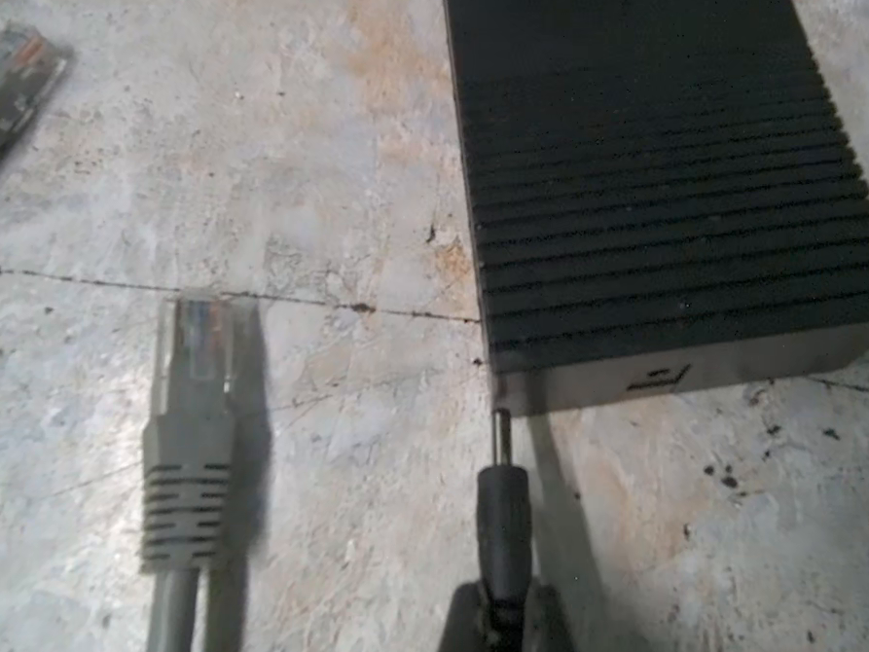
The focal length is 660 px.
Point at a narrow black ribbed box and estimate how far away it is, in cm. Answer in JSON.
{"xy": [683, 256], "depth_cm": 10.4}
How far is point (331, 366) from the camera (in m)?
0.124
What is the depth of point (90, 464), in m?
0.117
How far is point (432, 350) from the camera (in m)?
0.125
